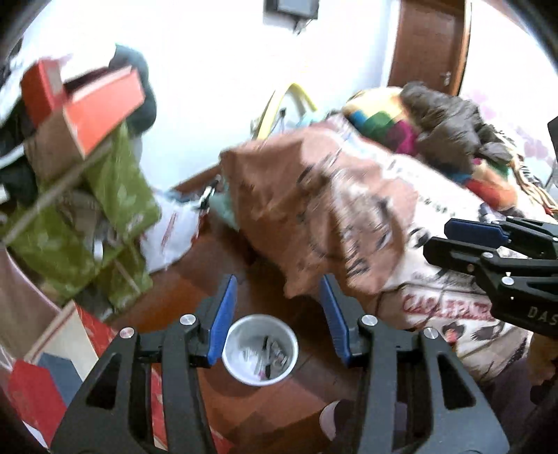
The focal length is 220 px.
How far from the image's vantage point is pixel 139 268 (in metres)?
0.641

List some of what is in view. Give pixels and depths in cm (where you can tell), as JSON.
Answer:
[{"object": "orange box", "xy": [101, 105]}, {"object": "wooden floor", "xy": [195, 290], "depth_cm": 73.2}, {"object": "small white bin", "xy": [260, 349], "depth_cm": 59.8}, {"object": "brown printed cloth", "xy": [349, 227], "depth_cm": 36.5}]

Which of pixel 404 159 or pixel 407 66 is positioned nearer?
pixel 404 159

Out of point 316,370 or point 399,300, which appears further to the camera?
point 316,370

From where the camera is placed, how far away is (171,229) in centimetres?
74.3

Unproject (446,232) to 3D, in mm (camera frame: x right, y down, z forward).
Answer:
(138, 5, 136)

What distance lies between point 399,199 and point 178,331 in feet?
1.488

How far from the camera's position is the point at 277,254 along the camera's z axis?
51.0 cm

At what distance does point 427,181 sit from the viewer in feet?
1.535

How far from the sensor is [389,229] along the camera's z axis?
1.205 feet

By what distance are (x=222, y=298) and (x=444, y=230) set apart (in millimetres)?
172

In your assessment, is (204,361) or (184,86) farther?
(184,86)

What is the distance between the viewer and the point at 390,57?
1.891 m

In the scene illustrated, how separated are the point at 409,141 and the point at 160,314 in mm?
1128

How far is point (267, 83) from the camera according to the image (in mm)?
1071

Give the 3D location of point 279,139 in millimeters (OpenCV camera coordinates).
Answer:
(0, -189, 449)

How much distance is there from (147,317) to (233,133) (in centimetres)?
102.1

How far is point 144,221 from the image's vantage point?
475mm
